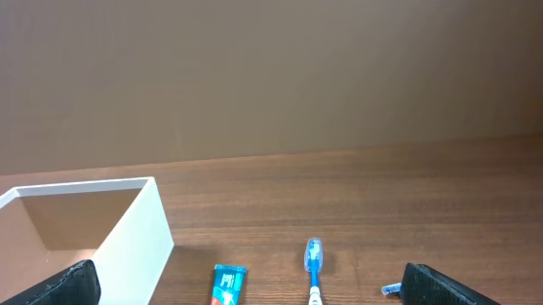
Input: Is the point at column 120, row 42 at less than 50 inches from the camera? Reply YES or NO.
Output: YES.
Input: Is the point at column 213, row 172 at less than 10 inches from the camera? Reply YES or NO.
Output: NO.
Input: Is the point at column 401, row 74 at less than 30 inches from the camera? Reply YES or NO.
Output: YES.
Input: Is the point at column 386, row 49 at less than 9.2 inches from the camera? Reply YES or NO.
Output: NO.
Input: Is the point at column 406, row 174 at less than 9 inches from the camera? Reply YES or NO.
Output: NO.
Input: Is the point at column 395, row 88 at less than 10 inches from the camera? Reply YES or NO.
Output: NO.
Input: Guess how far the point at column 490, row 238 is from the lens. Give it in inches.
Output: 14.2 inches.
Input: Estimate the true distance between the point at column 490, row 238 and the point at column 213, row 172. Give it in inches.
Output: 16.6 inches.
